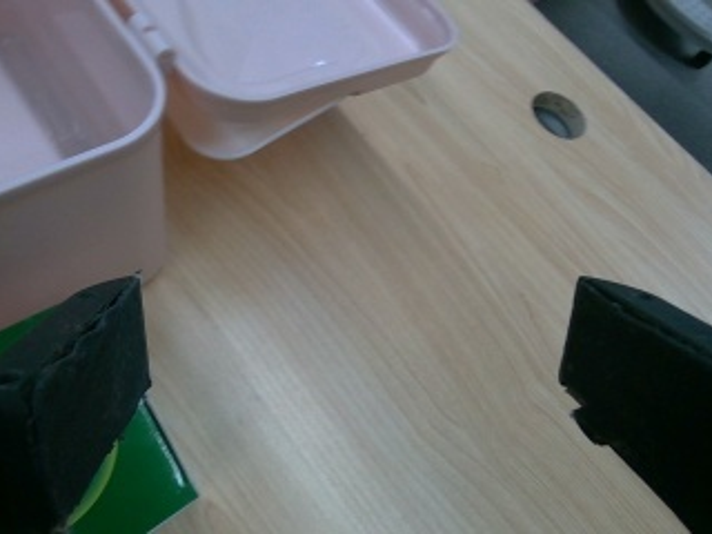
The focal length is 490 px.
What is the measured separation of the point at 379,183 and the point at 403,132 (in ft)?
0.18

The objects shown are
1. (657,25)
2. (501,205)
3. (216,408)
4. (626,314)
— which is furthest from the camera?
(657,25)

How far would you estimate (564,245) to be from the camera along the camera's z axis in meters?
0.36

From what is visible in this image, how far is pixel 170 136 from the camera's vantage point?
300mm

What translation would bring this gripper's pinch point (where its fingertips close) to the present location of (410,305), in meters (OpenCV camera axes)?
(0.034, 0.017, 0.188)

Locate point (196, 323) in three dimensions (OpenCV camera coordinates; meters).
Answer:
(-0.087, 0.031, 0.256)

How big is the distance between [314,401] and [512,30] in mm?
389

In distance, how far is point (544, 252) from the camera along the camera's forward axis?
353 mm

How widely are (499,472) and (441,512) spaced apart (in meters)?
0.04

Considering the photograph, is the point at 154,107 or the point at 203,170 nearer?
the point at 154,107

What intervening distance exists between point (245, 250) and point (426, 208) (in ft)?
0.42

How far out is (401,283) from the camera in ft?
1.00

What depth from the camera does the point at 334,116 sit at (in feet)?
1.14

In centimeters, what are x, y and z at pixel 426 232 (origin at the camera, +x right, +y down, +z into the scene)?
(4.6, -2.3, 32.9)

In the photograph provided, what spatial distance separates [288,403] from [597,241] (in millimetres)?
260

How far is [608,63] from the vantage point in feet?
5.23

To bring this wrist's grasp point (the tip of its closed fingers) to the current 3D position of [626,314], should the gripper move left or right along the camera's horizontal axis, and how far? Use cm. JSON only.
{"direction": "right", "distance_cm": 4.4}

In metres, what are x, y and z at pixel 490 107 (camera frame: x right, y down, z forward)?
(0.108, -0.129, 0.402)

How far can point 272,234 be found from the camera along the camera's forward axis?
11.52 inches

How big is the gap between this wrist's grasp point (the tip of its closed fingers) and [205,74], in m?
0.12

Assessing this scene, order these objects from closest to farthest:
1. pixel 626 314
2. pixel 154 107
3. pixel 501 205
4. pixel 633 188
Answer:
pixel 626 314
pixel 154 107
pixel 501 205
pixel 633 188

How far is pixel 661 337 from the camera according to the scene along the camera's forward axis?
0.07m

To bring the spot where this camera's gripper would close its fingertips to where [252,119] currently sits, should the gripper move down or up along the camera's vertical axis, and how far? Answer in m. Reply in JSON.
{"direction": "up", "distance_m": 0.068}

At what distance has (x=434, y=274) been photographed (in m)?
0.32

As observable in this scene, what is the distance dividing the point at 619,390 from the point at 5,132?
0.33m

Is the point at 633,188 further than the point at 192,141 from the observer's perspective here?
Yes
